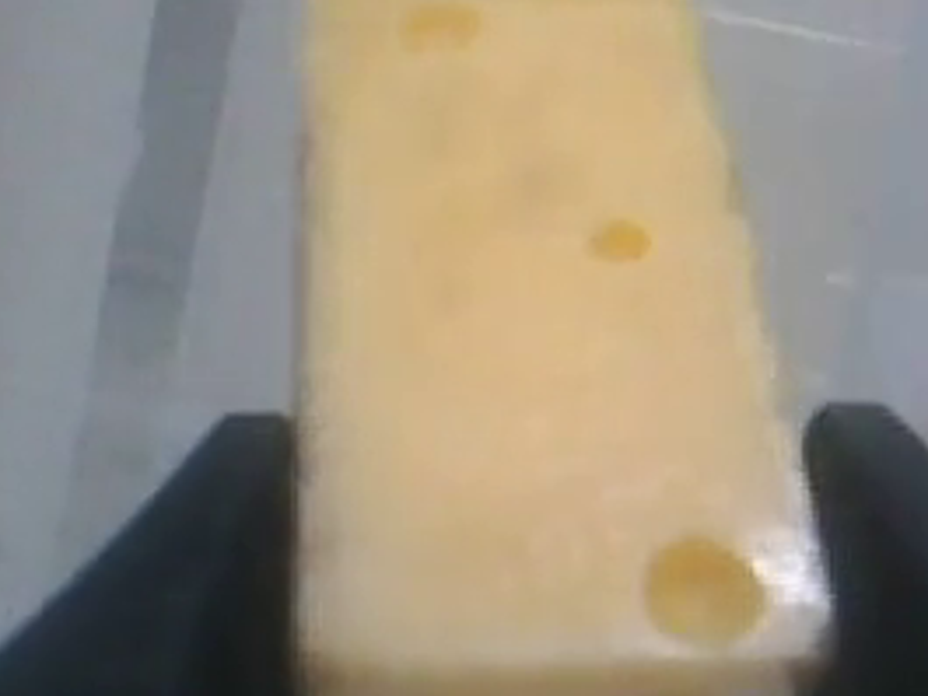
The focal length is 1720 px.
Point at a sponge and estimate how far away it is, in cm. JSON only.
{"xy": [530, 368], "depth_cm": 11.5}
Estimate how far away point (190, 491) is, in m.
0.112
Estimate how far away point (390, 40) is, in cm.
13.6
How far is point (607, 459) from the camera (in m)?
0.110
